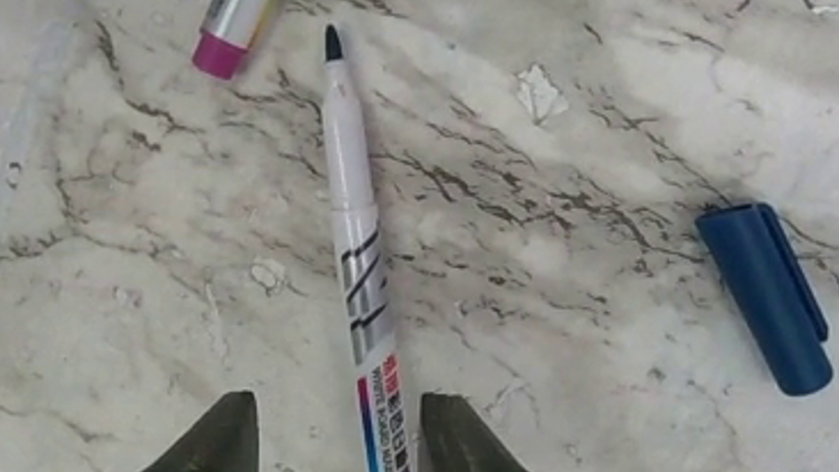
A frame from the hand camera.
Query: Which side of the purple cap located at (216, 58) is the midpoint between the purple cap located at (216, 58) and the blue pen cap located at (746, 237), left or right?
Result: right
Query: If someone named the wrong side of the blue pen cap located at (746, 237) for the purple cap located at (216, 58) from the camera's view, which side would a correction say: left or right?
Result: left
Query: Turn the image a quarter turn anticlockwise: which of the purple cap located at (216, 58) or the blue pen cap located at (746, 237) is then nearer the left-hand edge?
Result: the purple cap
